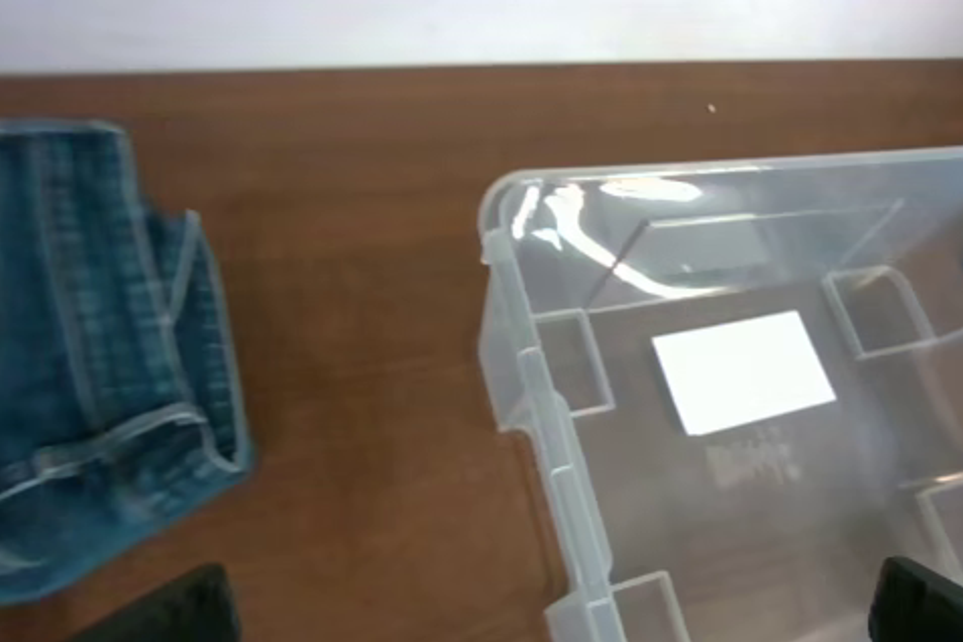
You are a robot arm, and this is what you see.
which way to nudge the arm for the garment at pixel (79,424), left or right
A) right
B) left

B

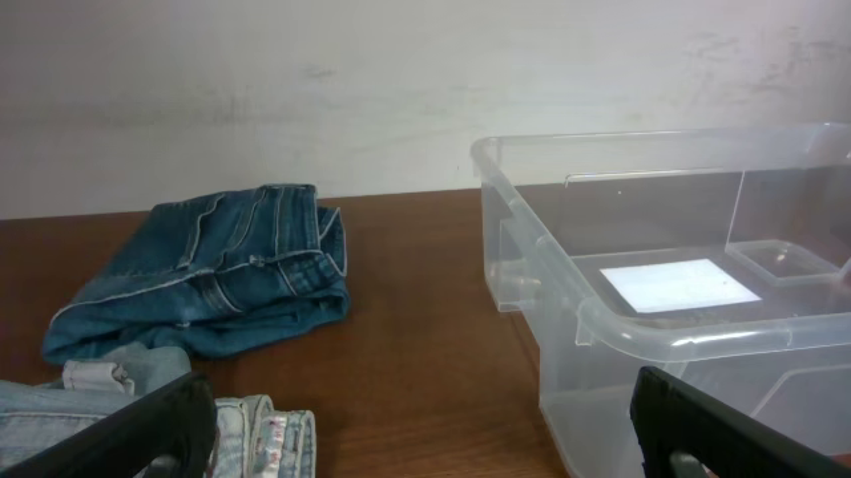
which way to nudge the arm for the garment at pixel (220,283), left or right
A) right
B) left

B

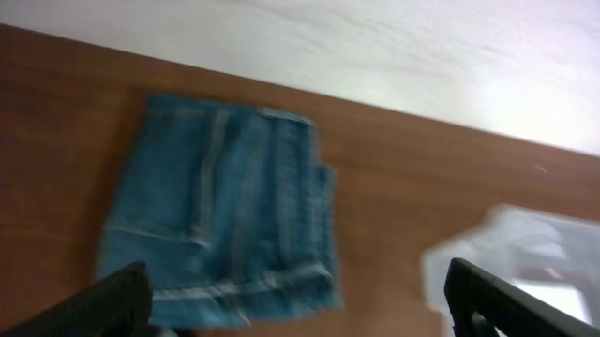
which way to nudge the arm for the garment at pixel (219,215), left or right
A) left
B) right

A

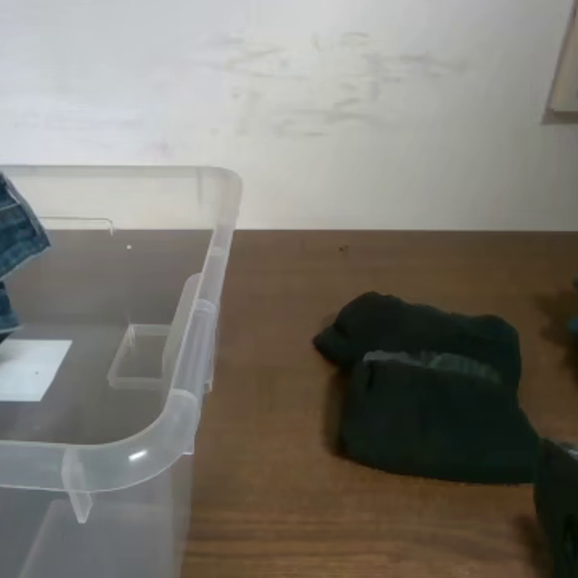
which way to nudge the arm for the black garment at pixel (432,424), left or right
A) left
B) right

B

